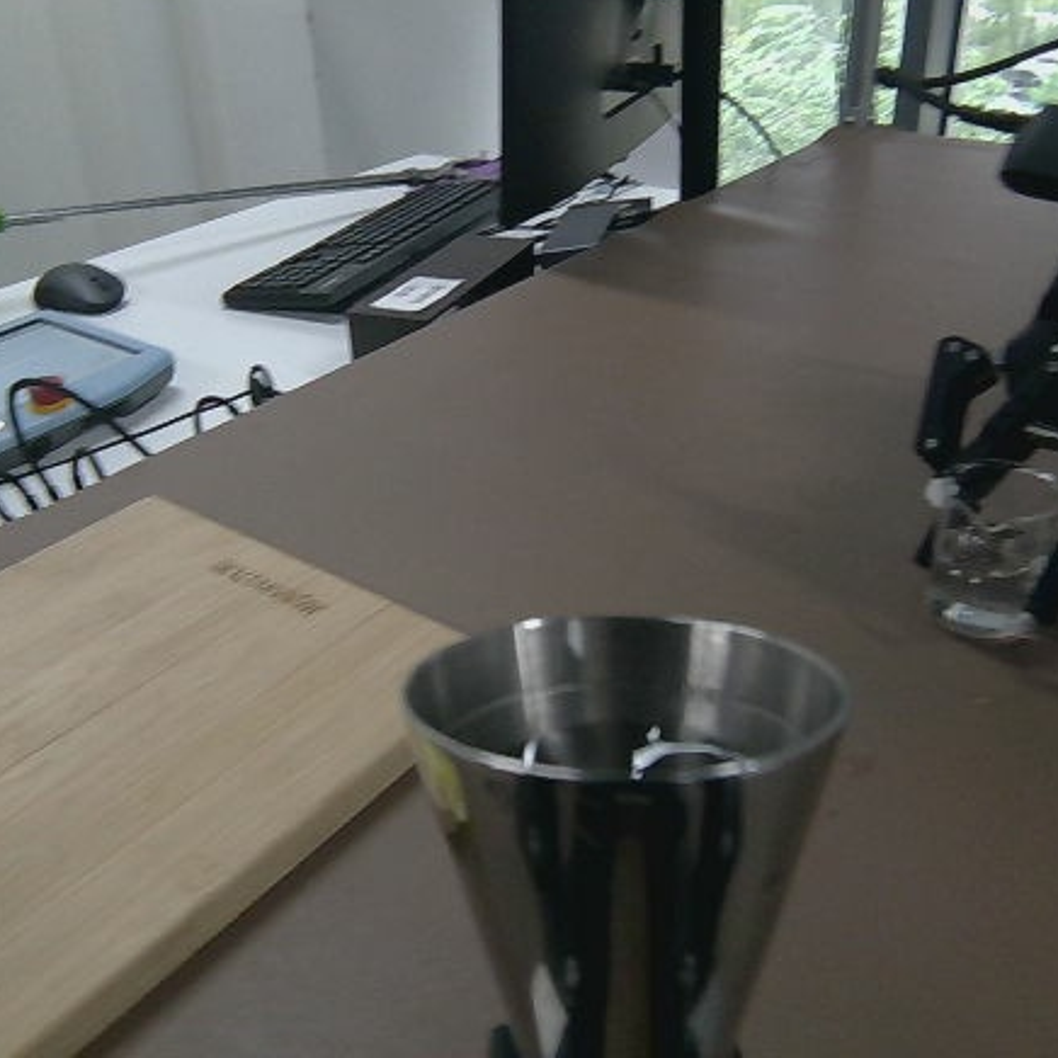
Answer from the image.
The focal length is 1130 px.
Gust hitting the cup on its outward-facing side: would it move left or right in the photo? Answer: left
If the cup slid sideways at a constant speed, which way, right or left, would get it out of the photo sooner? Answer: right
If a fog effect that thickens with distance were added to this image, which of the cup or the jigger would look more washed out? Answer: the cup
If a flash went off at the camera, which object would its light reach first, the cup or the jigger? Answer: the jigger
